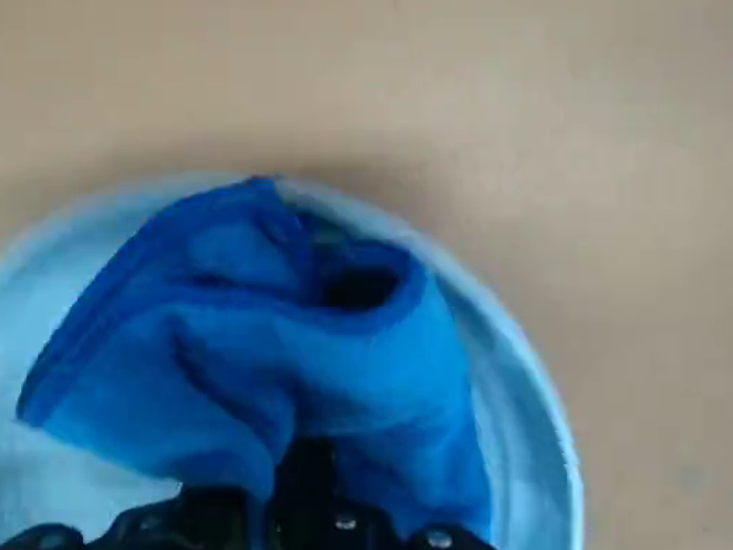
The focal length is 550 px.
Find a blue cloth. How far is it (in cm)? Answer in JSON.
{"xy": [245, 327], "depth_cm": 12.9}
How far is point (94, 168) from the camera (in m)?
0.166
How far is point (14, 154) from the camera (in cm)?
16.7
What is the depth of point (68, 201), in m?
0.168
